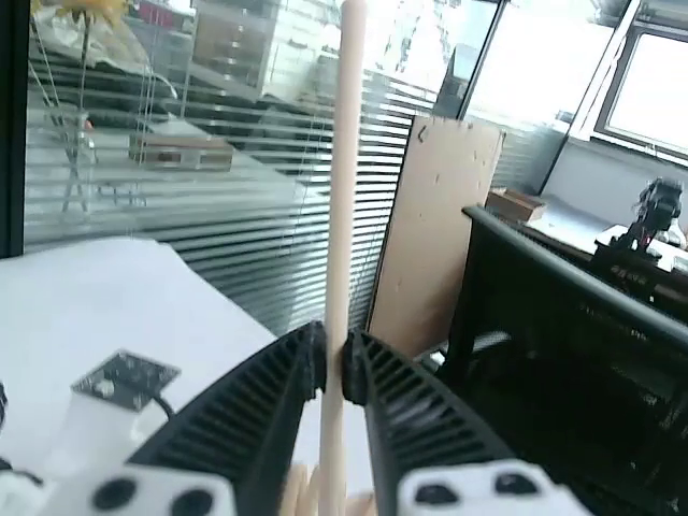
Distance of the surface at <39, 40> from the lens?
57.4 cm
Quick check: how far is the surface at <39, 40> from the surface at <620, 146>?
187.3 cm
Who's farther from the camera here, the surface at <182, 325> or the surface at <246, 398>?
the surface at <182, 325>
From the surface at <275, 407>, how far is the surface at <182, 325>?
47.1 cm
Give me the depth of the surface at <275, 407>.
9.8 cm
From this vantage point, how far off is the surface at <648, 333>?
44.7 cm
Is the surface at <620, 146> farther from the camera than the surface at <232, 391>? (Y/N)
Y
